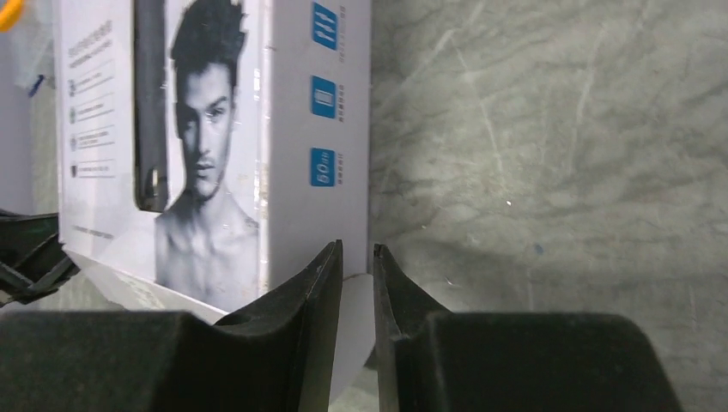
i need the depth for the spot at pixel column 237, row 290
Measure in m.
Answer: From the lens, the spot at pixel column 237, row 290 is about 0.148 meters away.
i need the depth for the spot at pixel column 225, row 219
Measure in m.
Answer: From the lens, the spot at pixel column 225, row 219 is about 0.152 meters away.
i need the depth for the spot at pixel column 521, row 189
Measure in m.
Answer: From the lens, the spot at pixel column 521, row 189 is about 0.139 meters away.
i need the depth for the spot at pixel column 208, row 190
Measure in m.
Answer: From the lens, the spot at pixel column 208, row 190 is about 0.159 meters away.
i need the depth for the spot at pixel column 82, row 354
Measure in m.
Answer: From the lens, the spot at pixel column 82, row 354 is about 0.031 meters away.
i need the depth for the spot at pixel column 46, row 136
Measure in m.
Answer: From the lens, the spot at pixel column 46, row 136 is about 0.558 meters away.
